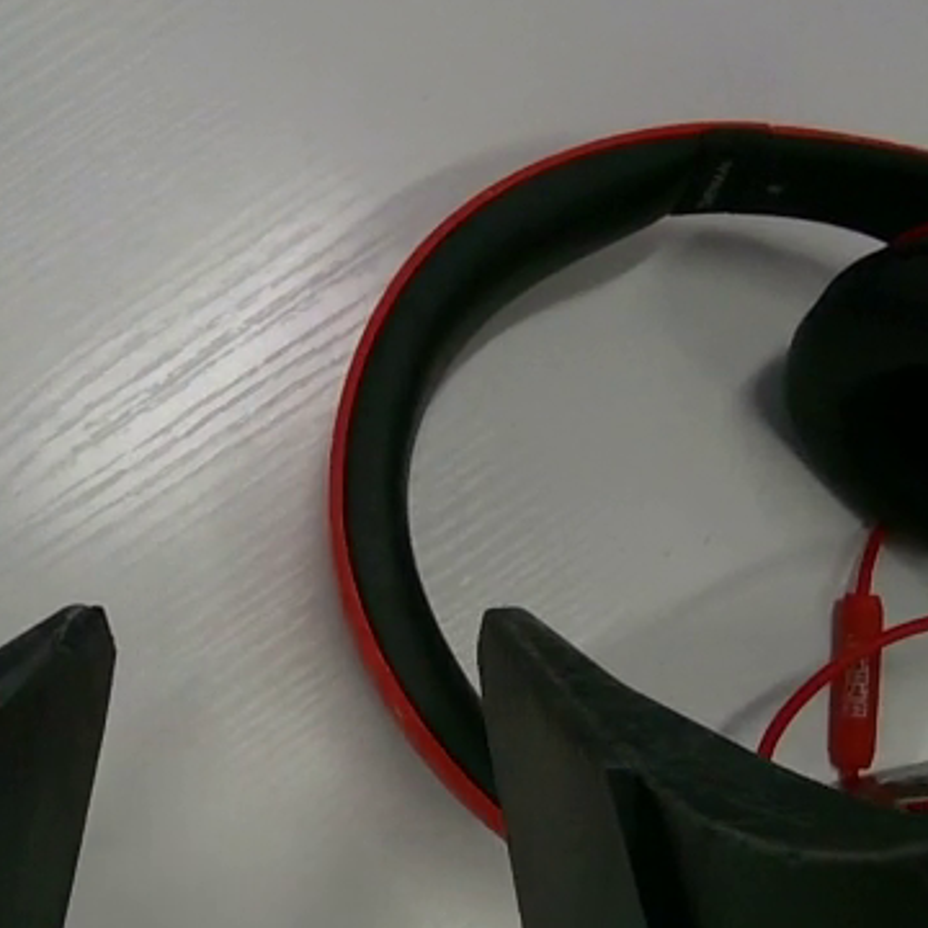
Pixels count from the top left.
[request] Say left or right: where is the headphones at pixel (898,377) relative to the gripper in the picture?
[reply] Right.
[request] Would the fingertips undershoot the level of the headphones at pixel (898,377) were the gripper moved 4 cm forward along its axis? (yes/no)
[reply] Yes.
